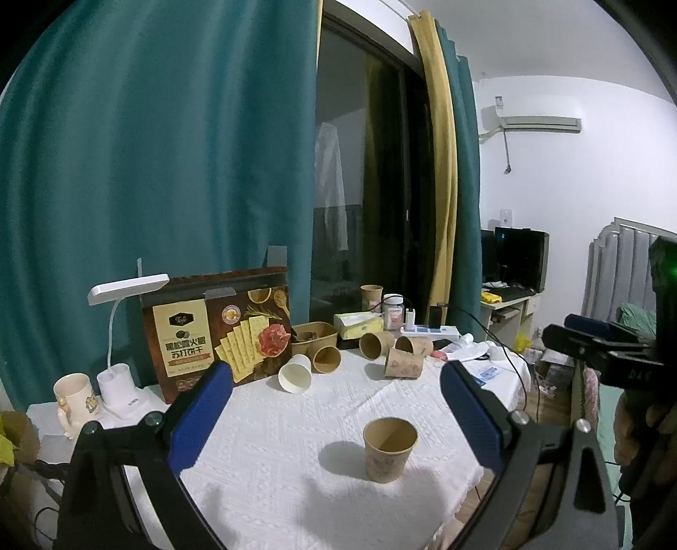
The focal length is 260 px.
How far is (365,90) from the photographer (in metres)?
1.251

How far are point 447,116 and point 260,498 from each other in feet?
4.927

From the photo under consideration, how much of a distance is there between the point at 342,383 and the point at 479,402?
0.524 metres

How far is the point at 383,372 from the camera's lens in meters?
0.610

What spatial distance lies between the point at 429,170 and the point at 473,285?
61.7cm

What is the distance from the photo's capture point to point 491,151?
177.8cm

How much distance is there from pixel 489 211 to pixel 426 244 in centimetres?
119.0

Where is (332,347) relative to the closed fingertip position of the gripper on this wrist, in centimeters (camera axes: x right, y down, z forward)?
(-0.7, 10.7, 48.6)

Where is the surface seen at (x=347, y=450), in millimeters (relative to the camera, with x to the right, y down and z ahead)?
(20, 262, 364)

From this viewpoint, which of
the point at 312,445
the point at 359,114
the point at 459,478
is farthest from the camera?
the point at 359,114

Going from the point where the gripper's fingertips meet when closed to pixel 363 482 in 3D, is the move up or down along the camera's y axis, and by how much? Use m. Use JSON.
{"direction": "down", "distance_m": 0.242}

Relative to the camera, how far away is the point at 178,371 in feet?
1.442

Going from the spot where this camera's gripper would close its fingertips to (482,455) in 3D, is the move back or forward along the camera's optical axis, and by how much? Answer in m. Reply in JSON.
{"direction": "back", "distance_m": 0.069}

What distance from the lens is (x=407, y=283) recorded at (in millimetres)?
1341

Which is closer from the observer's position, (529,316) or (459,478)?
(459,478)

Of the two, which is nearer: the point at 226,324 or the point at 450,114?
the point at 226,324

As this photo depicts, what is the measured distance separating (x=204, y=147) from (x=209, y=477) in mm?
652

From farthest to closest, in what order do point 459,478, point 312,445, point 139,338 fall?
point 139,338 → point 312,445 → point 459,478

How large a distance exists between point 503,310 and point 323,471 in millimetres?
1464

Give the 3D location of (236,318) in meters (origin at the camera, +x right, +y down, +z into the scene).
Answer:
(-0.206, 0.061, 0.514)

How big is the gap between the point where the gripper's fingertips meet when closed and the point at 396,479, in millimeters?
307

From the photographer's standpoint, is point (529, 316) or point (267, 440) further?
point (529, 316)

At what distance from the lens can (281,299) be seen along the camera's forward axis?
582 mm

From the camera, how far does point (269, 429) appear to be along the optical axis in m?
0.405

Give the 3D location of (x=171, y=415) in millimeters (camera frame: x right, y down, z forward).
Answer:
(-53, 40, 64)

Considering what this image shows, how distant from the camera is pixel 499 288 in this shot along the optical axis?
4.793ft

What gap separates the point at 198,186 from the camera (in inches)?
19.77
